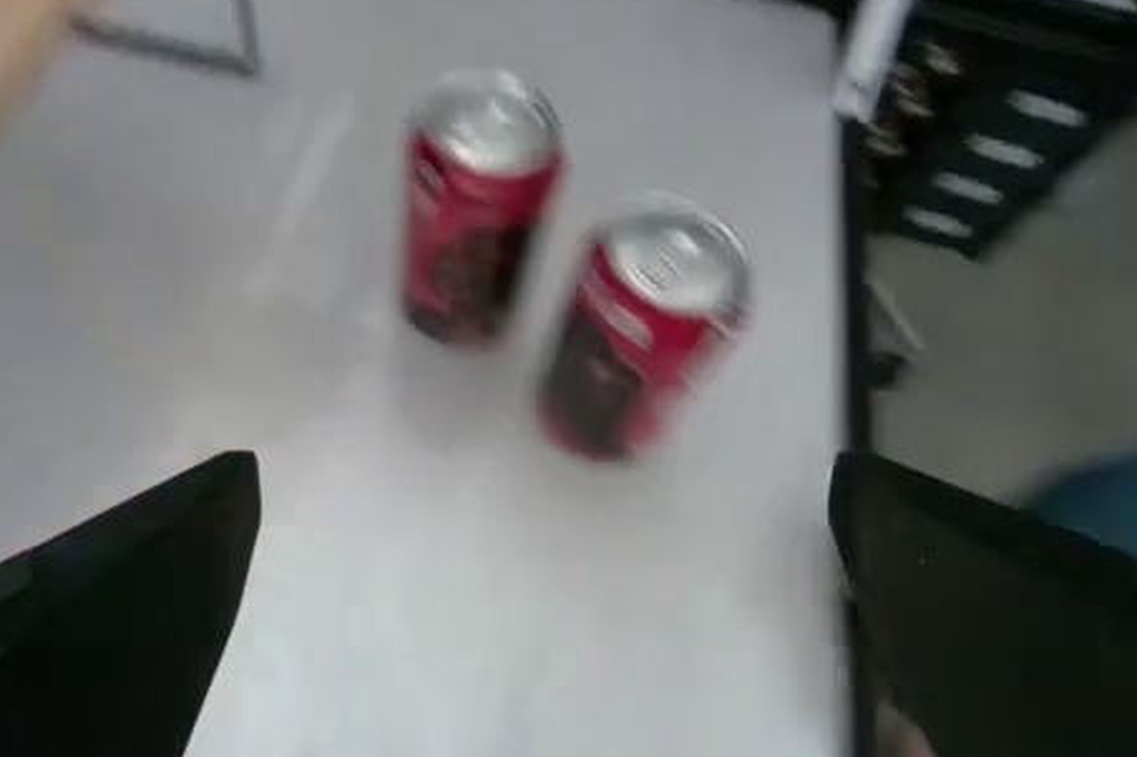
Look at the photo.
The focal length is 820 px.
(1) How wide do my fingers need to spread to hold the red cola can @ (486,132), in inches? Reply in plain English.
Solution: The breadth of the red cola can @ (486,132) is about 2.1 in.
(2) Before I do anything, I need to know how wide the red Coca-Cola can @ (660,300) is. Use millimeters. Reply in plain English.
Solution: For the red Coca-Cola can @ (660,300), the width is 57 mm.
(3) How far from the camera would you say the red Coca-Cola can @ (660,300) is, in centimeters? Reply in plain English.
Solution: The red Coca-Cola can @ (660,300) appears at a camera distance of 28.3 cm.
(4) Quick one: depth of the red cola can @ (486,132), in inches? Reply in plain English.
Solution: The red cola can @ (486,132) has a depth from the camera of 12.3 in.
